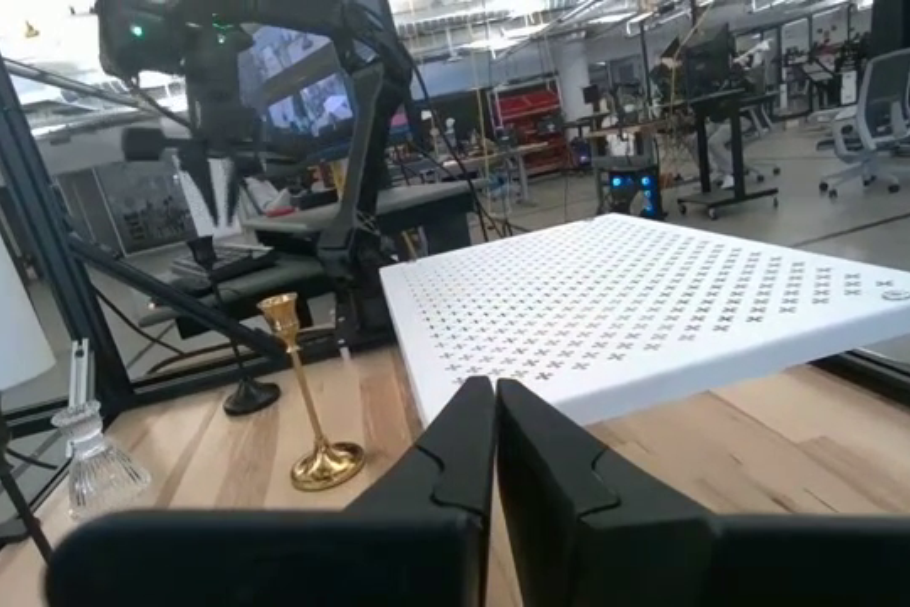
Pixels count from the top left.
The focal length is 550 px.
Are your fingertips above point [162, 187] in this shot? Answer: No
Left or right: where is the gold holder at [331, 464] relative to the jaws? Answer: Left
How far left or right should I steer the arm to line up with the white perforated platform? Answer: 8.0 centimeters to the right
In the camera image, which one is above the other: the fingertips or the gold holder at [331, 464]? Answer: The fingertips
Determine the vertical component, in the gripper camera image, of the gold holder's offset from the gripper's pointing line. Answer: 23.9 centimeters down
